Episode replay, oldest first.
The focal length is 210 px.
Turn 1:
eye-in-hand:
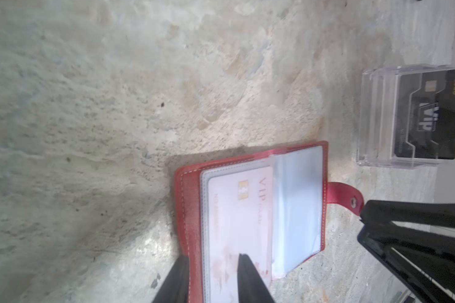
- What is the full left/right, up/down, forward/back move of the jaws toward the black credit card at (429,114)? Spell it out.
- right: ten inches, up: one inch, forward: six inches
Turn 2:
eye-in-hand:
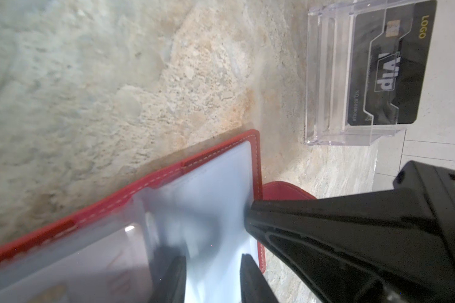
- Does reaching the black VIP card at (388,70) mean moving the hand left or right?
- right
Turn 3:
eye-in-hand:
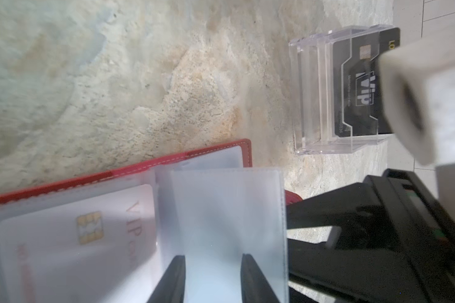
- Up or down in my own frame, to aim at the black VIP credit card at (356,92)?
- up
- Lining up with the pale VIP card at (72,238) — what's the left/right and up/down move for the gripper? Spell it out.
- left: two inches, up: one inch
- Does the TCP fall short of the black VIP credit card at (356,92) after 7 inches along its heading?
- no
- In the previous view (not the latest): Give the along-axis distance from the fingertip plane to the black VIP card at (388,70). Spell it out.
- five inches
